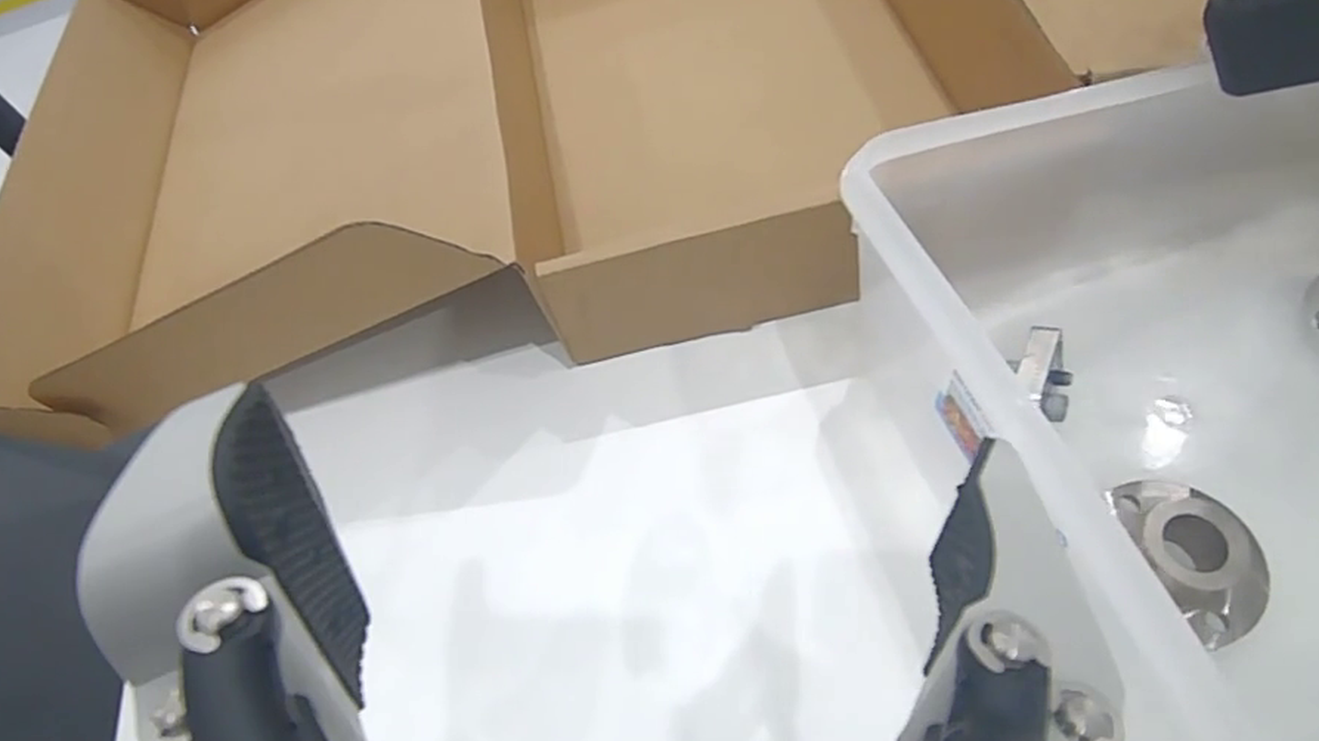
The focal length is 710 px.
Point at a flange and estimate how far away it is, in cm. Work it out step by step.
Pixel: (1188, 557)
Opposite edges: (1153, 478), (1253, 626)
Apparent size = √((1253 - 1153)² + (626 - 478)²) = 179 px
Actual size ≈ 5.2 cm
Depth = focal length · actual size / apparent size = 710 · 5.2 / 179 = 20.6 cm
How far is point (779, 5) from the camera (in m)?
0.387
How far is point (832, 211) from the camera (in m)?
0.245
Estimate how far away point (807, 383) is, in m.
0.277
